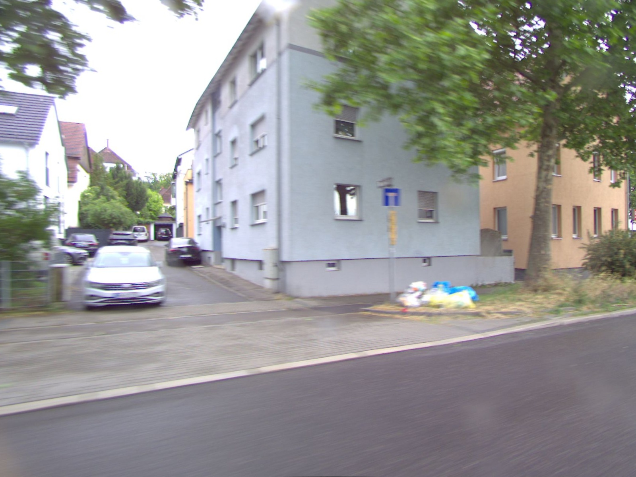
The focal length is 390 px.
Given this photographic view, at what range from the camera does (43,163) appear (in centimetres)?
2547

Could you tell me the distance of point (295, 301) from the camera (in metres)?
11.1

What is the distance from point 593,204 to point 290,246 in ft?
61.2

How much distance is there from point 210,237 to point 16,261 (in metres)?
11.0

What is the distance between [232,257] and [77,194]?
27.5m

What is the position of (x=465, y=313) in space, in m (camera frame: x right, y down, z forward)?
(3.01, 1.47, 7.85)

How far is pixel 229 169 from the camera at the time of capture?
694 inches

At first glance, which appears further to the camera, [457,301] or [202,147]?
[202,147]

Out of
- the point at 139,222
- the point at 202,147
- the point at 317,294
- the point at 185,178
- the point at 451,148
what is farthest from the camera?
the point at 139,222

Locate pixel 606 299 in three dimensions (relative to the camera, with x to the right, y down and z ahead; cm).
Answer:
(703, 142, 924)

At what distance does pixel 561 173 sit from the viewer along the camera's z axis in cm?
1936

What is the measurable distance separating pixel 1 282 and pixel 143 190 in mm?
50076

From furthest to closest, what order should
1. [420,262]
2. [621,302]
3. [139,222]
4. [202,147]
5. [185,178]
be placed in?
[139,222]
[185,178]
[202,147]
[420,262]
[621,302]

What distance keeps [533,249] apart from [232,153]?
1275 centimetres

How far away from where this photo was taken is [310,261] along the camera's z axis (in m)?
12.6

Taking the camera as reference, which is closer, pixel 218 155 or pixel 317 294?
pixel 317 294

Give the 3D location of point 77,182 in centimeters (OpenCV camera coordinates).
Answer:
(-2270, -508, 3809)

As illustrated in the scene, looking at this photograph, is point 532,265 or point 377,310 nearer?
point 377,310

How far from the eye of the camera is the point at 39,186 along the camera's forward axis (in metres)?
10.8

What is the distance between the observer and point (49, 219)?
10.3 m

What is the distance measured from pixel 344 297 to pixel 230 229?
7.55 metres

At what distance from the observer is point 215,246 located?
2097cm

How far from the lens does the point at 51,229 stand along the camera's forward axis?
11712 mm
